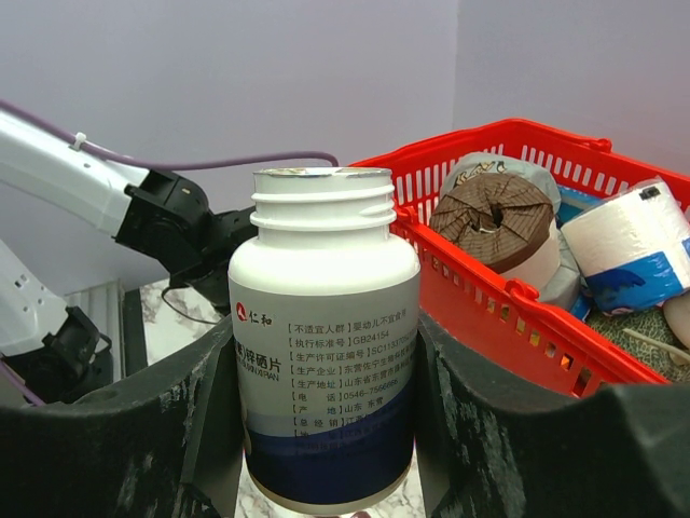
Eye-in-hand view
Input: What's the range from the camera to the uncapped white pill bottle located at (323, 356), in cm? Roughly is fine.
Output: Looks like 9 cm.
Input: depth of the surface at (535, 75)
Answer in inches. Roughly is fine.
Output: I'd estimate 28 in.
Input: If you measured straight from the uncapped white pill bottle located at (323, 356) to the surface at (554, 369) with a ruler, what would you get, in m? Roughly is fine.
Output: 0.31 m or so.
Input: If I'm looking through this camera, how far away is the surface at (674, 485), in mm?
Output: Maybe 30 mm.
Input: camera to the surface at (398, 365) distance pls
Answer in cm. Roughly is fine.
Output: Estimated at 10 cm.
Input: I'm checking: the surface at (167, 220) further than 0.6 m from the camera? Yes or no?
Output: no
